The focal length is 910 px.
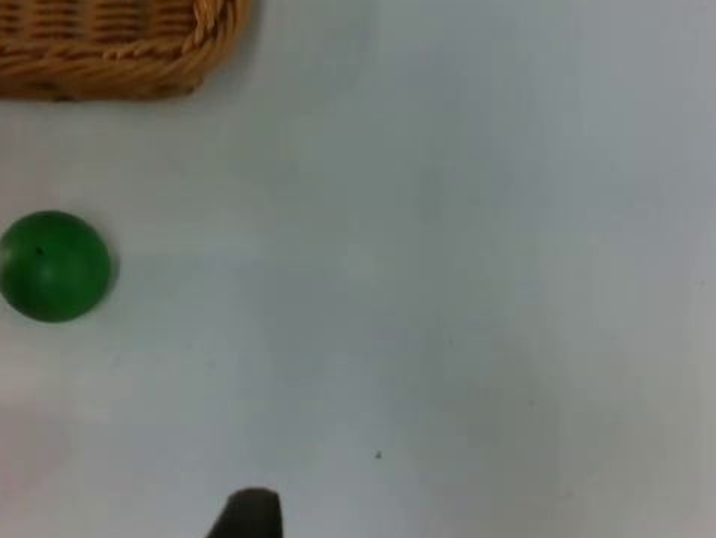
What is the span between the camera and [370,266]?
1.267 ft

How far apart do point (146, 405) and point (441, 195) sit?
153 mm

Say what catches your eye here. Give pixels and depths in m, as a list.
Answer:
- basket [71, 26]: 0.410 m
- ball [53, 266]: 0.346 m

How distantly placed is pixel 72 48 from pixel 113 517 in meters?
0.181

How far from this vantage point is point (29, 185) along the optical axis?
0.399 meters

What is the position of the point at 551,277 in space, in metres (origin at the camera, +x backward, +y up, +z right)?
(-0.384, -0.004, 0.081)

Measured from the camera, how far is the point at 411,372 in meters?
0.371

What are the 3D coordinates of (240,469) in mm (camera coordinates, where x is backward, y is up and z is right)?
(-358, -80, -47)

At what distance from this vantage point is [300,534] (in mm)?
350

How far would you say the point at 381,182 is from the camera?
0.399 metres

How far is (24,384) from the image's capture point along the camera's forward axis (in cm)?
37.0

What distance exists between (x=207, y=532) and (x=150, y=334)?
0.277 feet

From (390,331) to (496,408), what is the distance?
0.053 m

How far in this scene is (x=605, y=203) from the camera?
39.5 cm

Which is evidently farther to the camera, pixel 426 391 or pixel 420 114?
pixel 420 114

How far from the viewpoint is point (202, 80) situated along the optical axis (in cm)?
39.5

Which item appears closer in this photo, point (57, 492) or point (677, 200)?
point (57, 492)

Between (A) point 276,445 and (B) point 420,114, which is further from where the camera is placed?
(B) point 420,114
